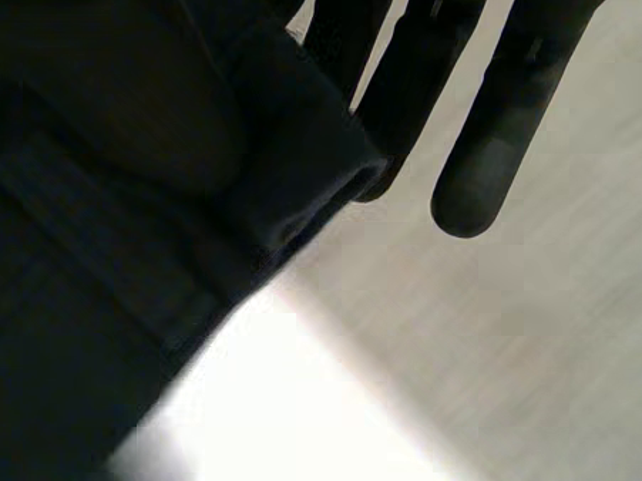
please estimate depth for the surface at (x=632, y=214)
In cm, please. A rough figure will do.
Estimated at 54 centimetres.
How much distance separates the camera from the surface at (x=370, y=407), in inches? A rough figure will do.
The camera is 23 inches from the surface at (x=370, y=407).
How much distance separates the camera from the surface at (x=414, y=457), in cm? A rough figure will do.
It's about 58 centimetres away.
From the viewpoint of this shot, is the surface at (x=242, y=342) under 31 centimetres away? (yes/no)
no
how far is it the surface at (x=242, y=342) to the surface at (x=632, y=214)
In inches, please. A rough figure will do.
Around 15 inches.
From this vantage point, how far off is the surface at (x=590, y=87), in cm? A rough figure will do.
I'd estimate 53 centimetres.
